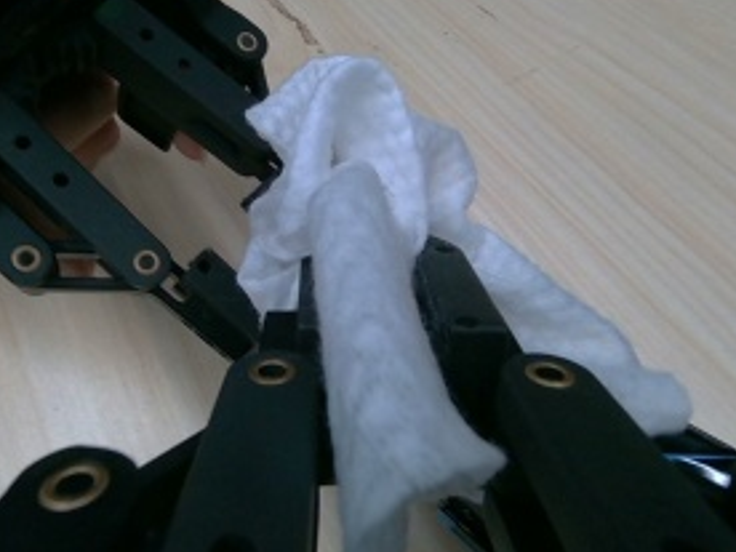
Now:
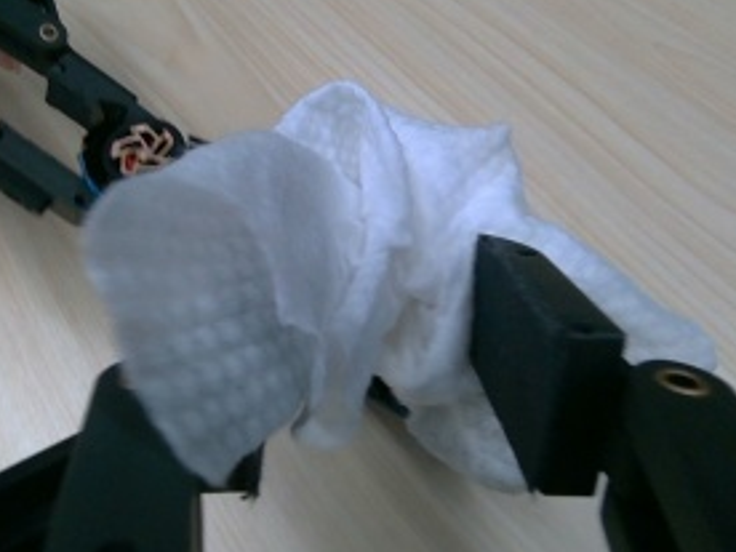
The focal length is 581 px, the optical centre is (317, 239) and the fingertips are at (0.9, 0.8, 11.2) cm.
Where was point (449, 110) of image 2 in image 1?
[681, 237]
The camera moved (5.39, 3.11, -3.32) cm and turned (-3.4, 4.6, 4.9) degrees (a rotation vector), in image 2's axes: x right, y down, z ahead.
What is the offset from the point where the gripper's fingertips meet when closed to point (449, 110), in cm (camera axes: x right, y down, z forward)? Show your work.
Same point in image 1: (681, 237)
Lens distortion: small
Corrected for the turn = (681, 237) rotated by (3.4, -4.6, -4.9) degrees = (617, 175)
Disparity in x = 617 - 449 = 168 px
Pixels from centre = 617 - 317 = 300 px
Depth = (focal length × move right - pixels from centre × move ahead) / disparity = (581 × 5.39 - 300 × (-3.32)) / 168 = (3131.59 - (-996)) / 168 = 4127.59 / 168 = 24.6 cm
Right of the camera = (x - centre x) × depth / focal length = (449 - 317) × 24.6 / 581 = 5.6 cm
Down from the camera = (y - centre y) × depth / focal length = (110 - 239) × 24.6 / 581 = -5.5 cm
Offset = (right, down, depth) - fingertips = (5.6, -5.5, 24.6) - (0.9, 0.8, 11.2) = (4.7, -6.3, 13.4) cm
Would the fingertips close on that exact spot? no
